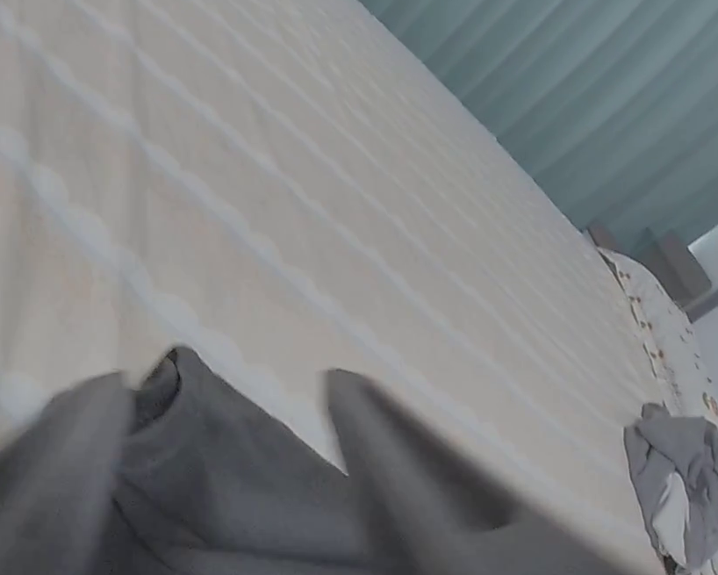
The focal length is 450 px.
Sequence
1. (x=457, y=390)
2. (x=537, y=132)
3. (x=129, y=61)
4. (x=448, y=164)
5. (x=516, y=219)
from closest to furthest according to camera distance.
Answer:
(x=129, y=61)
(x=457, y=390)
(x=448, y=164)
(x=516, y=219)
(x=537, y=132)

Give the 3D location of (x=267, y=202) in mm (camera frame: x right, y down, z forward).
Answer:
(-59, -55, 295)

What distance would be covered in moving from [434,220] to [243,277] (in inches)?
12.14

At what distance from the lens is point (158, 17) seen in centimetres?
30.1

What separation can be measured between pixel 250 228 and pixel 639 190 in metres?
1.763

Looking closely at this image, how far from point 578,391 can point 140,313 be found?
22.36 inches

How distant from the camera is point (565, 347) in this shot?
2.116ft

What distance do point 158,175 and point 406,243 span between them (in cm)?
24.8

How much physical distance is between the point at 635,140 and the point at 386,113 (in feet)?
4.296

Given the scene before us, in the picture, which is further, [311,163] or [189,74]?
[311,163]

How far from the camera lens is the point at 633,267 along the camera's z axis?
139.7 cm

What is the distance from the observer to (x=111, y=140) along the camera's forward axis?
210mm

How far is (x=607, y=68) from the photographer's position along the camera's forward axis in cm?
134.4

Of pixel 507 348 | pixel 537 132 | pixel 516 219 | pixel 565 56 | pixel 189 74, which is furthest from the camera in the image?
pixel 537 132

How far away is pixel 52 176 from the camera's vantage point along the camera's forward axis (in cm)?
17.2

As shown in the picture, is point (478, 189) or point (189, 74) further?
point (478, 189)

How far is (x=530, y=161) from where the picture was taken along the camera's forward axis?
5.190ft

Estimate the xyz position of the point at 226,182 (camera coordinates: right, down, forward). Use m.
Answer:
(-0.081, -0.064, 0.272)

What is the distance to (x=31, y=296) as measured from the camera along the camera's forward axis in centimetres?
14.8

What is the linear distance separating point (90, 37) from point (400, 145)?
41.3cm

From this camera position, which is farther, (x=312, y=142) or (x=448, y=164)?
(x=448, y=164)

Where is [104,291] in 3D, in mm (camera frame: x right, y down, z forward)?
(-106, 6, 176)

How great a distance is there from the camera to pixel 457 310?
43.4 cm
